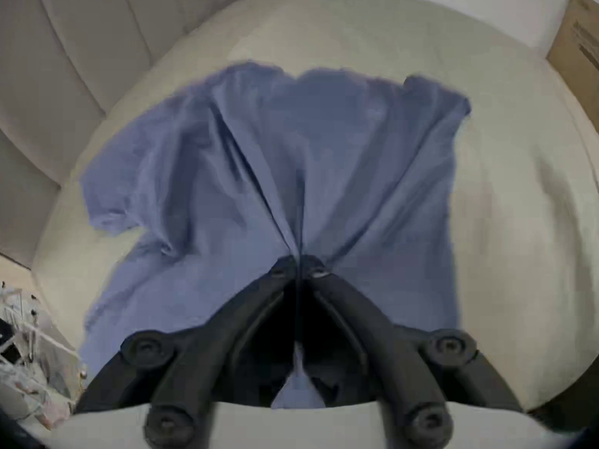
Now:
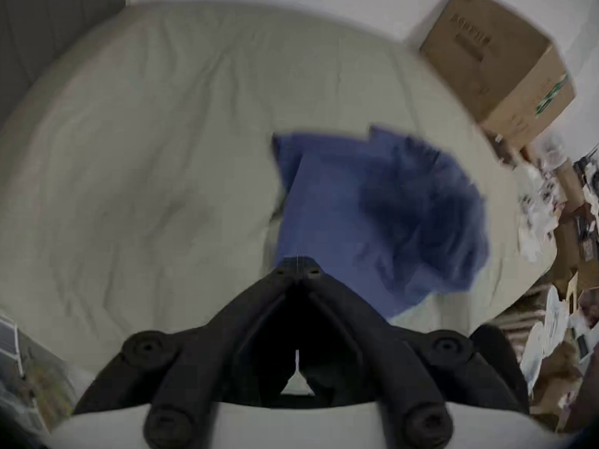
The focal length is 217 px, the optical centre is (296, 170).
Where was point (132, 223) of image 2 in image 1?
[470, 272]
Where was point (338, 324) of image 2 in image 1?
on the gripper
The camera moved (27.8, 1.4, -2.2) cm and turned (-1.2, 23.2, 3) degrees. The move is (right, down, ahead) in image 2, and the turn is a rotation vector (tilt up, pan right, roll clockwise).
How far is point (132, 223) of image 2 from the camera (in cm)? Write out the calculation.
Same point in image 1: (470, 272)
Lens distortion: too large to triangulate
Depth ≈ 20.4 cm
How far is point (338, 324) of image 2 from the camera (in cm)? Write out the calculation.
Same point in image 1: it moves with the camera, so can't triangulate
Depth ≈ 6.0 cm
